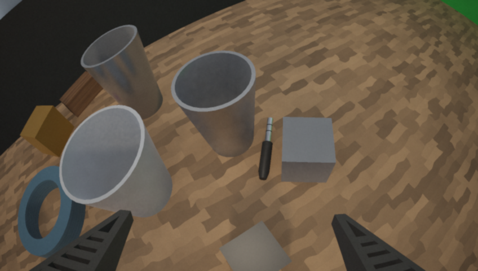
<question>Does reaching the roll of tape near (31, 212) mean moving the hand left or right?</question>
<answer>Left.</answer>
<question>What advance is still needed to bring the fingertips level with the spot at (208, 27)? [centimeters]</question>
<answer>35.0 centimeters.</answer>
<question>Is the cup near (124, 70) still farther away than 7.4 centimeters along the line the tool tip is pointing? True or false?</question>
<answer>True.</answer>
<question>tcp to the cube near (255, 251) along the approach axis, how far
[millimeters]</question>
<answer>39 millimeters.</answer>
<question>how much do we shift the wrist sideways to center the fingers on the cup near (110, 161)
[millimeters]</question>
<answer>Left: 124 millimeters.</answer>
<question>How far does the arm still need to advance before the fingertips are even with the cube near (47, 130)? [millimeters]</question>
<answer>167 millimeters.</answer>
